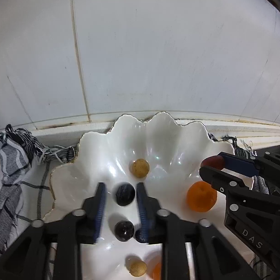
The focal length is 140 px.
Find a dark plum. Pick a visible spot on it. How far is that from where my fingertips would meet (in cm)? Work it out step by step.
Where the fingertips would meet: at (120, 187), depth ≈ 13.1 cm
Dark plum: at (124, 193), depth ≈ 10.6 cm
Ahead = object depth - fingertip depth = 10.6 - 13.1 = -2.5 cm
Right of the fingertips ≈ 0.3 cm
Down from the fingertips ≈ -0.1 cm
Total distance = √(ahead² + right² + down²) = √((-2.5)² + 0.3² + (-0.1)²) = 2.5 cm
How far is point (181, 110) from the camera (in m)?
0.23
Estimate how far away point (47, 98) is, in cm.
18.0
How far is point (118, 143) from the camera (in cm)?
20.0
